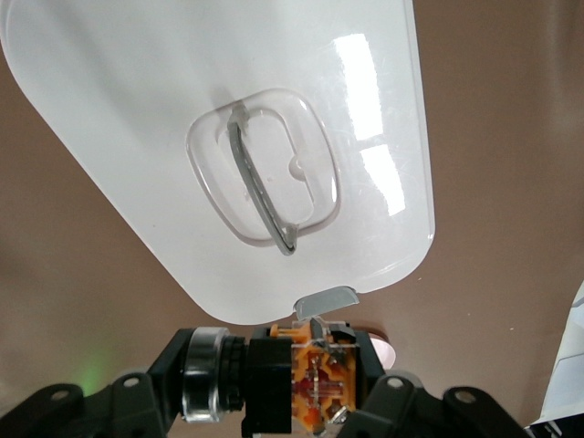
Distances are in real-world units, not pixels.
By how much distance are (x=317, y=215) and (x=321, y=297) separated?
0.096 metres

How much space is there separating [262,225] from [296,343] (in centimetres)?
16.4

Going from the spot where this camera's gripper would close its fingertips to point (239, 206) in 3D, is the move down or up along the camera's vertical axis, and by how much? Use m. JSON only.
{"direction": "up", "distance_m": 0.075}

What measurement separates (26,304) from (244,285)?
41.2 cm

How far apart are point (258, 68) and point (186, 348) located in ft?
0.542

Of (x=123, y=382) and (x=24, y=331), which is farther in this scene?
(x=24, y=331)

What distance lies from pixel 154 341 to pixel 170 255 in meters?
0.389

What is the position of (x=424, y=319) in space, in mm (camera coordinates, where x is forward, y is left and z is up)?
(664, -245, -183)

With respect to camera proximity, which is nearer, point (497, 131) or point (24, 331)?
point (497, 131)

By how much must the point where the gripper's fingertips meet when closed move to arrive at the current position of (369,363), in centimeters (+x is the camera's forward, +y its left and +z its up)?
(-3.9, -3.7, 1.2)

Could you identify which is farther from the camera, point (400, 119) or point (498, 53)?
point (498, 53)

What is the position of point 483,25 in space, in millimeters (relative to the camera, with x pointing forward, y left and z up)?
(356, -192, 201)

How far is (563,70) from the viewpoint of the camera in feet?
1.303

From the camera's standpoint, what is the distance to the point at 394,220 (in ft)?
0.989

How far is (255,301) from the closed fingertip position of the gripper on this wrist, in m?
0.181

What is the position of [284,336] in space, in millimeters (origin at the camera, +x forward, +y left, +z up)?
(140, 4, -45)

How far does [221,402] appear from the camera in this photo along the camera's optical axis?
0.417 feet

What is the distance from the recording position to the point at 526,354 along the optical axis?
80.1 centimetres

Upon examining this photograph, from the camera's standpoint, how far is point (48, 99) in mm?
214

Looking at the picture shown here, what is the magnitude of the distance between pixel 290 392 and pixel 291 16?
0.633 feet

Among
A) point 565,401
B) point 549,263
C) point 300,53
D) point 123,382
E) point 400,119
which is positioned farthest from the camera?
point 565,401

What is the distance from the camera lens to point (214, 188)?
266 millimetres

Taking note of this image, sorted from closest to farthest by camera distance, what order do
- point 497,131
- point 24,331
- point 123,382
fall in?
point 123,382 < point 497,131 < point 24,331

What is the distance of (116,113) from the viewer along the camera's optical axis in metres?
0.224

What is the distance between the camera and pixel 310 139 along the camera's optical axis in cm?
25.2

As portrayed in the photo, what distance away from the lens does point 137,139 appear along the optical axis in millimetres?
235

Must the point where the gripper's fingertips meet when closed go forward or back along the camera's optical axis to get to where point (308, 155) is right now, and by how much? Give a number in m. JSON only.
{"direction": "forward", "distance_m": 0.095}
